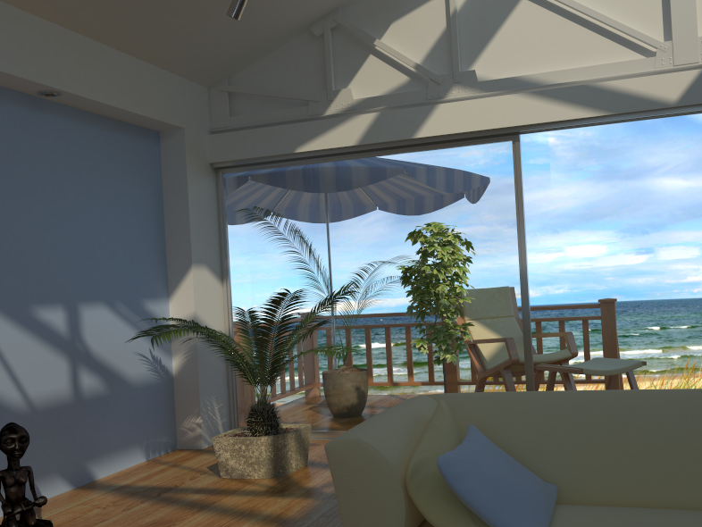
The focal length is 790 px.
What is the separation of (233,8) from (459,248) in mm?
1879

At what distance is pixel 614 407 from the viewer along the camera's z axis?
8.40 feet

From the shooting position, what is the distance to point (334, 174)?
18.1 ft

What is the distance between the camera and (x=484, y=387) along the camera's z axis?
203 inches

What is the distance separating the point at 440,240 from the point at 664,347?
24.5 ft

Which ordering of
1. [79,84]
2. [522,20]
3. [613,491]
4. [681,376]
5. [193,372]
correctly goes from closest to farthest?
[613,491], [79,84], [522,20], [193,372], [681,376]

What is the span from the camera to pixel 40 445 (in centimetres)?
424

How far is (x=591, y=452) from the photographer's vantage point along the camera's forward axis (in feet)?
8.17

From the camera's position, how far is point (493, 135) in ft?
16.8

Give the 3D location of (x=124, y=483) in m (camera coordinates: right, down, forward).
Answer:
(-1.30, 1.26, 4.51)

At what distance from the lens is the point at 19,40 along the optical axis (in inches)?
159

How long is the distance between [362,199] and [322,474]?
1.93 m

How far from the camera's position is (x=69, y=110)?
4.66 metres

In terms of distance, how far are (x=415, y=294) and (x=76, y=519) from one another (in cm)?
219

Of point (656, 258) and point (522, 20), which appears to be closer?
point (522, 20)

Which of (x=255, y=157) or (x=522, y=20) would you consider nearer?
(x=522, y=20)

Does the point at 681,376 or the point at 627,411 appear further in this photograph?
the point at 681,376

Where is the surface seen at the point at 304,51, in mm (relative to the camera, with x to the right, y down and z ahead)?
(-327, -1482, 5586)

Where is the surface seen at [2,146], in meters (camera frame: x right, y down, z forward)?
(-1.81, -0.61, 4.15)

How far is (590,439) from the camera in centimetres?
251

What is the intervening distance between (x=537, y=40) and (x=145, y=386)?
3354 millimetres

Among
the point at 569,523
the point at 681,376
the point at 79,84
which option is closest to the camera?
the point at 569,523

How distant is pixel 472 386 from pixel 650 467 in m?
2.77
